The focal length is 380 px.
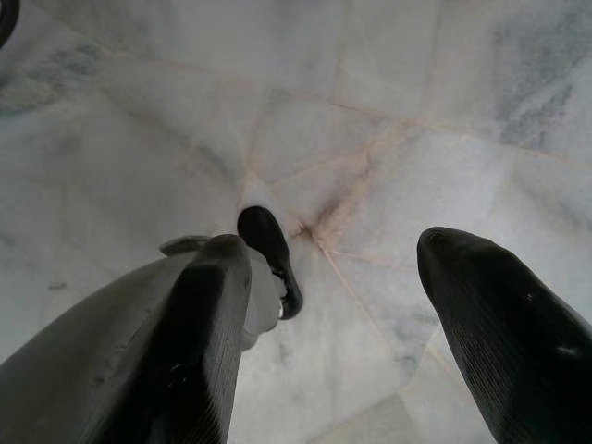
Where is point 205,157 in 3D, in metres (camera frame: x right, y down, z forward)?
(-0.157, -0.105, 0.650)

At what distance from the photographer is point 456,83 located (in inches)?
24.28

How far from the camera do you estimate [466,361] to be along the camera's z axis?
7.9 centimetres

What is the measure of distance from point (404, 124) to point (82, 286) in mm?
648

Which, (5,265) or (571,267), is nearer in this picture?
(571,267)

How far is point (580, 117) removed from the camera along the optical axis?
0.609 meters

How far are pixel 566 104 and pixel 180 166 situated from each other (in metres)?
0.657

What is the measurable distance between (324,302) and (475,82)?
45.0cm

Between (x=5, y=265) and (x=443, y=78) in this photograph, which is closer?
(x=443, y=78)

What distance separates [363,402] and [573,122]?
1.942 ft

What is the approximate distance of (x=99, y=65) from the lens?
0.657m

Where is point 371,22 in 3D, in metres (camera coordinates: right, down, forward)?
(0.126, -0.326, 0.619)

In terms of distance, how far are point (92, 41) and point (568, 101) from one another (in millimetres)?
818

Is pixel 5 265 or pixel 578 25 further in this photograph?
pixel 5 265

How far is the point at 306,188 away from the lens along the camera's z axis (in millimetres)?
640

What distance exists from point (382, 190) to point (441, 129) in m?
0.141

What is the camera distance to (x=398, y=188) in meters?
0.630

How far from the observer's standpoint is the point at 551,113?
612 mm

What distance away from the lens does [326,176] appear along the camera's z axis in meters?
0.637

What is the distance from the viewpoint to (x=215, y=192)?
0.652 metres

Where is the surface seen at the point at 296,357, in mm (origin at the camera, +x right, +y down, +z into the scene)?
(1, 246, 658)
